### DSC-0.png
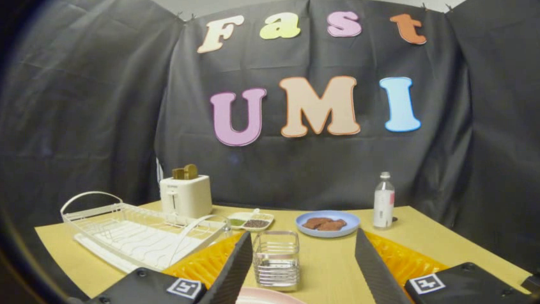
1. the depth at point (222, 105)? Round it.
109 cm
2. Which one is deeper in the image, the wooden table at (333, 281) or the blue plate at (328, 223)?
The blue plate
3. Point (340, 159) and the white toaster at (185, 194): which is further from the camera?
Point (340, 159)
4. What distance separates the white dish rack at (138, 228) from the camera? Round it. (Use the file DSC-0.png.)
51 cm
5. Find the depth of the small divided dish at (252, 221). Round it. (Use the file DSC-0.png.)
65 cm
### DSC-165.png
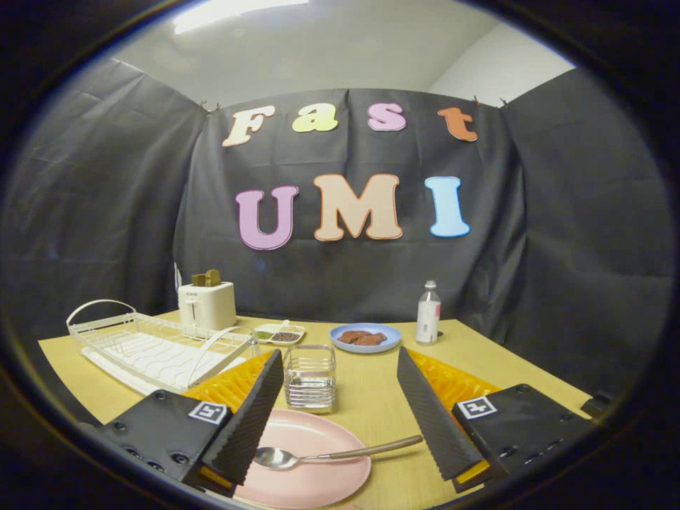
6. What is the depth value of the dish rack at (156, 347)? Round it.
39 cm
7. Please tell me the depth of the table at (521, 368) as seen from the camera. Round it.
31 cm
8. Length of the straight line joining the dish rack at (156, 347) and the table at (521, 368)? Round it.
84 cm
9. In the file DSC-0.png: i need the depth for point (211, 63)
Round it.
113 cm
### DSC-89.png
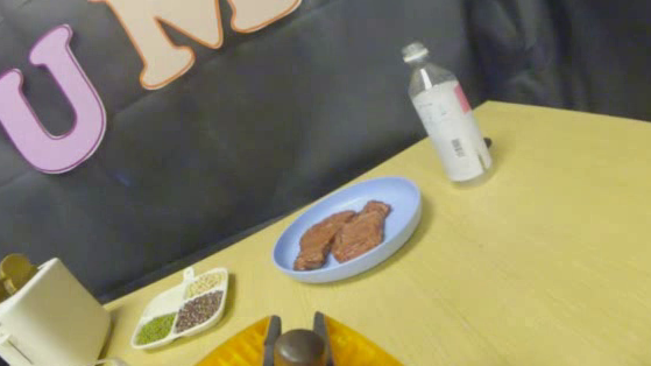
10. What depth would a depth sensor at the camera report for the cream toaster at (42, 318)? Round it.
37 cm
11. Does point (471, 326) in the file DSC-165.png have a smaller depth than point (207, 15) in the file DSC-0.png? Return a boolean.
True
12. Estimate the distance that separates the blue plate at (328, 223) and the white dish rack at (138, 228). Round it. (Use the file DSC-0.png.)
59 cm
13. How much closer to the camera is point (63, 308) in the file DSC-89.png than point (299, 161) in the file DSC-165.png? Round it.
60 cm
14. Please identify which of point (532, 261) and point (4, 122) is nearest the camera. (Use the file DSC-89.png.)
Point (532, 261)
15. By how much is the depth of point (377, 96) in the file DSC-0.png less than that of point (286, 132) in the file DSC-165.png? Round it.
23 cm
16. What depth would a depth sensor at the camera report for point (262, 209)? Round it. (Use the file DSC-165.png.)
102 cm
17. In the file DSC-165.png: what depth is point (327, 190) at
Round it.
99 cm
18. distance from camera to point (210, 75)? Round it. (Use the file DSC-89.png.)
69 cm
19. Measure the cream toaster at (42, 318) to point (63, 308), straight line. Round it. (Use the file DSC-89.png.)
6 cm
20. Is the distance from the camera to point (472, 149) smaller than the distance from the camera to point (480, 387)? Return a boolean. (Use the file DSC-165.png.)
False
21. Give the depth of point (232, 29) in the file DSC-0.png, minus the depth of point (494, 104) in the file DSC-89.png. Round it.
42 cm
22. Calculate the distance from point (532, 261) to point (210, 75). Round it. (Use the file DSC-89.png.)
65 cm
